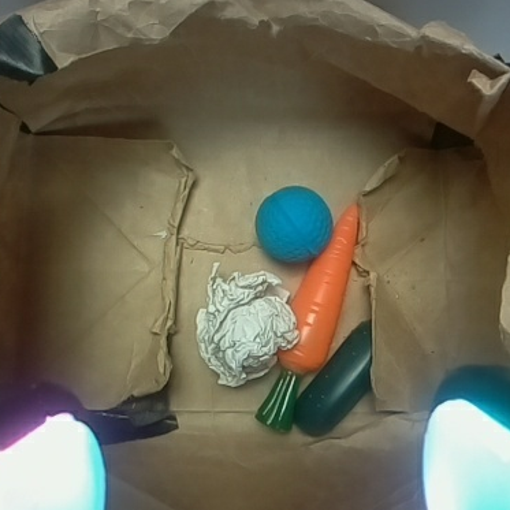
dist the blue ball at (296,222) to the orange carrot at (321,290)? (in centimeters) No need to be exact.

4 cm

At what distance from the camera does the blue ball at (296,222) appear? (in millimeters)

220 mm

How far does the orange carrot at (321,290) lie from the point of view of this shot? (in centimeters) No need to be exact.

23 cm

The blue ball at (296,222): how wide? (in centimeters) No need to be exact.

4 cm

